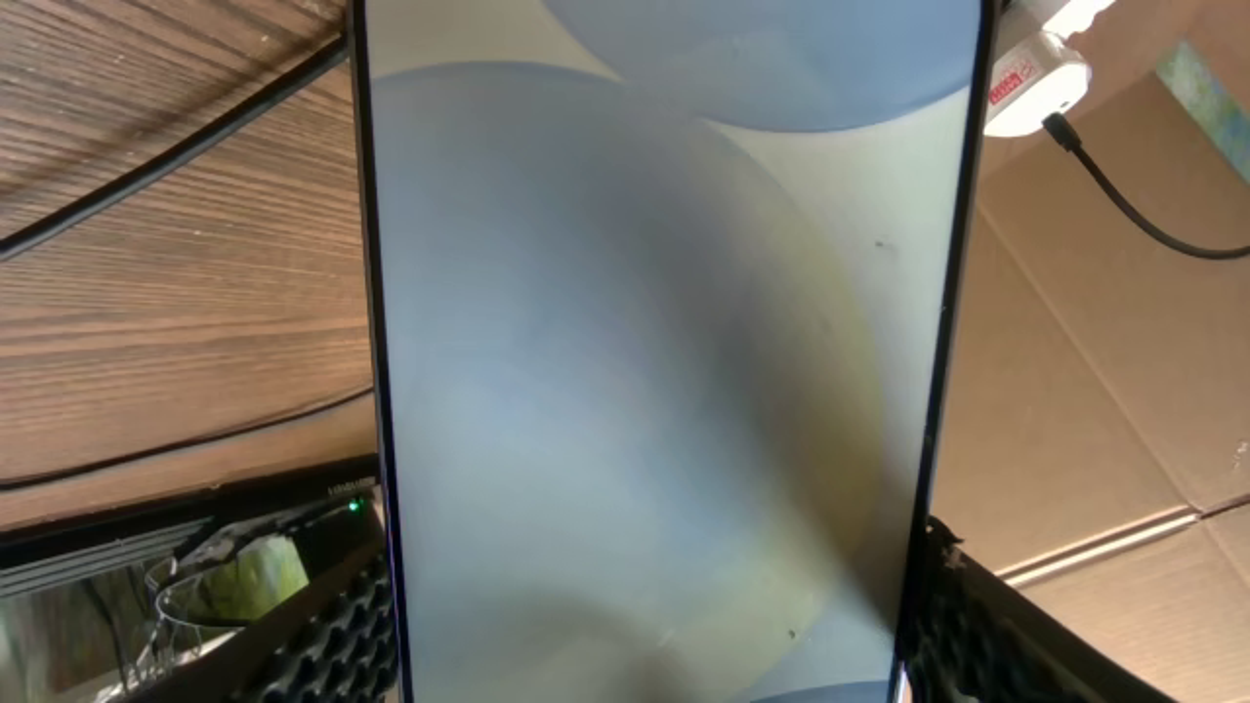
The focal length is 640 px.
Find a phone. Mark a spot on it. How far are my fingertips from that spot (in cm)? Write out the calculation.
Where the fingertips would meet: pixel (620, 577), depth ≈ 9.5 cm
Phone: pixel (666, 172), depth ≈ 7.5 cm
Ahead = object depth − fingertip depth = 7.5 − 9.5 = -2.0 cm
Right of the fingertips ≈ 0.6 cm
Down from the fingertips ≈ -5.5 cm
Distance = √(ahead² + right² + down²) = √((-2.0)² + 0.6² + (-5.5)²) = 5.9 cm
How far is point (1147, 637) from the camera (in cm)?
70.3
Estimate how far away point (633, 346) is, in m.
0.080
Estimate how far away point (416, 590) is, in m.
0.087
